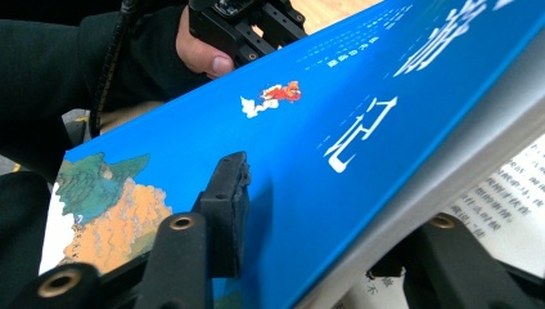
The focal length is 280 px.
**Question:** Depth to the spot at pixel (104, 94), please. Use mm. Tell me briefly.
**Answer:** 315 mm from the camera.

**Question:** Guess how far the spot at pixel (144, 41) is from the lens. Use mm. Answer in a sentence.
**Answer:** It's roughly 265 mm from the lens.

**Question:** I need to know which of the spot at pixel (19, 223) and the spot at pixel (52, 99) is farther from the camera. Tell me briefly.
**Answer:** Looks like the spot at pixel (52, 99).

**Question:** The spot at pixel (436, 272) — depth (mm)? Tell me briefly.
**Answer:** About 56 mm from the camera.

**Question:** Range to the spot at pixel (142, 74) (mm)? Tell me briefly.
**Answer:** Close to 293 mm.

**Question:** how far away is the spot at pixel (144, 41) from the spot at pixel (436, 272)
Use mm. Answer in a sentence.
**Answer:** The distance is about 291 mm.

